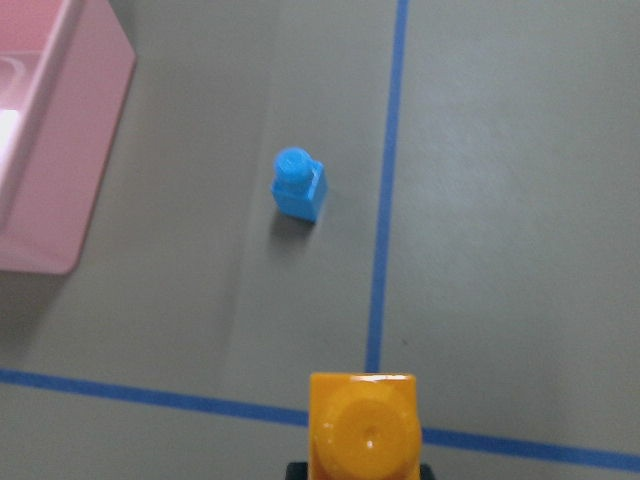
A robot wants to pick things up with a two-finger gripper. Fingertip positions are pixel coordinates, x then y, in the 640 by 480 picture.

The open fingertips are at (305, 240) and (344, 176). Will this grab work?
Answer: No

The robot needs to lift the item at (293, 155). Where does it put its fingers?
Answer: [[266, 178], [333, 193]]

